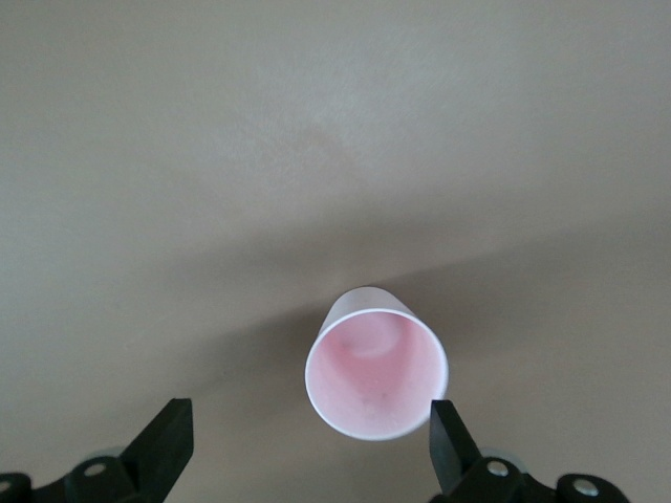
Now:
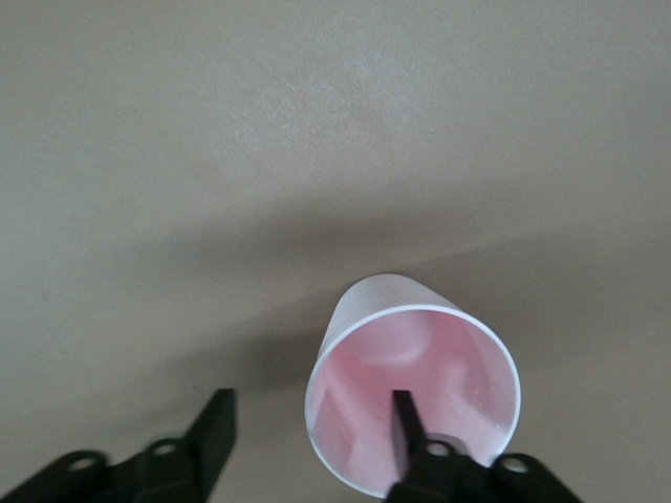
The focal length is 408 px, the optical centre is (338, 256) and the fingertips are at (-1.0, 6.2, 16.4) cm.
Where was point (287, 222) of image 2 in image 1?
[287, 244]
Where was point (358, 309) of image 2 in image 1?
[342, 310]
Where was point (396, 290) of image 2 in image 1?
[368, 299]
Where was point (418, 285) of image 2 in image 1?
[389, 295]
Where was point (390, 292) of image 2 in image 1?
[363, 301]
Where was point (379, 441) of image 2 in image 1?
[360, 406]
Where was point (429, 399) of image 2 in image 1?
[396, 378]
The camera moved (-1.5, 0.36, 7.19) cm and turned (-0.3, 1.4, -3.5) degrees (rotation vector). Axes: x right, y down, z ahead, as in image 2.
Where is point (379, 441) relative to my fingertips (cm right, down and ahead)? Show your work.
Same point in image 1: (360, 406)
Lens distortion: small
Without the rotation = (360, 406) rotated by (0.3, -1.4, 3.5) degrees = (341, 404)
Shift in x = 341 − 379 = -38 px
Pixels from centre = 341 − 338 = 3 px
Depth = (focal length × move right − pixels from centre × move ahead) / shift = (408 × (-1.5) − 3 × 7.19) / (-38) = (-612 − 21.57) / (-38) = -633.57 / (-38) = 16.7 cm
Right of the camera = (x − centre x) × depth / focal length = (379 − 338) × 16.7 / 408 = 1.7 cm
Down from the camera = (y − centre y) × depth / focal length = (441 − 256) × 16.7 / 408 = 7.6 cm
From the fingertips = (right, down, depth) − fingertips = (1.7, 7.6, 16.7) − (-1.0, 6.2, 16.4) = (2.7, 1.4, 0.3) cm
Would the fingertips close on that exact spot? maybe
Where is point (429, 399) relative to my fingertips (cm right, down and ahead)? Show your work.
Same point in image 1: (396, 378)
Lens distortion: small
Without the rotation = (396, 378) rotated by (0.3, -1.4, 3.5) degrees = (378, 378)
Shift in x = 378 − 429 = -51 px
Pixels from centre = 378 − 338 = 40 px
Depth = (focal length × move right − pixels from centre × move ahead) / shift = (408 × (-1.5) − 40 × 7.19) / (-51) = (-612 − 287.6) / (-51) = -899.6 / (-51) = 17.6 cm
Right of the camera = (x − centre x) × depth / focal length = (429 − 338) × 17.6 / 408 = 3.9 cm
Down from the camera = (y − centre y) × depth / focal length = (399 − 256) × 17.6 / 408 = 6.2 cm
From the fingertips = (right, down, depth) − fingertips = (3.9, 6.2, 17.6) − (-1.0, 6.2, 16.4) = (4.9, 0.0, 1.2) cm
Would the fingertips close on that exact spot? maybe
